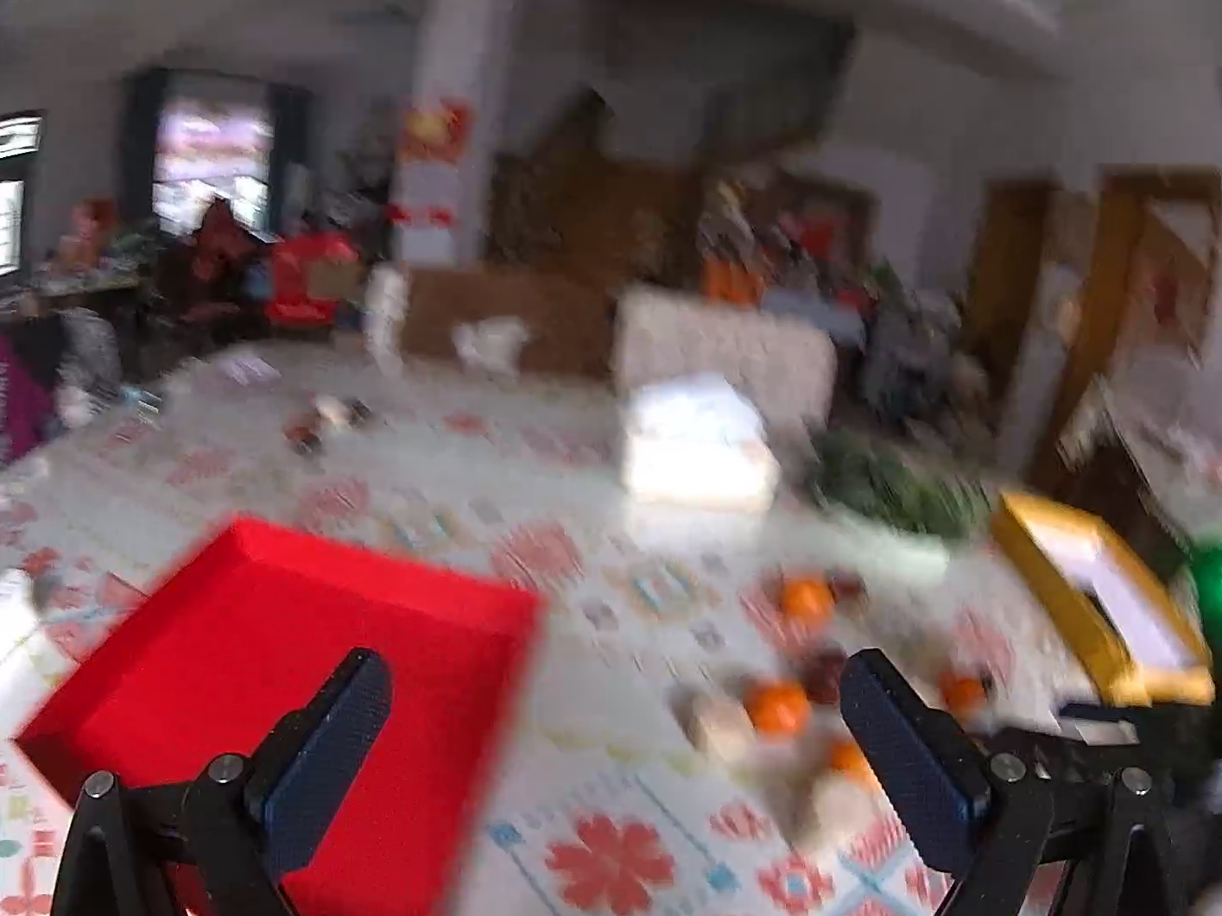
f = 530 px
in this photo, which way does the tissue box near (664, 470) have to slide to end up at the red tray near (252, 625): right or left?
left

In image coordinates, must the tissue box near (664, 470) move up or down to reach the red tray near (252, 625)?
down

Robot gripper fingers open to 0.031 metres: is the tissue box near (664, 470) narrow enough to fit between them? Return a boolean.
false

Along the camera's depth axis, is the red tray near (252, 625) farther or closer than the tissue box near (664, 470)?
closer

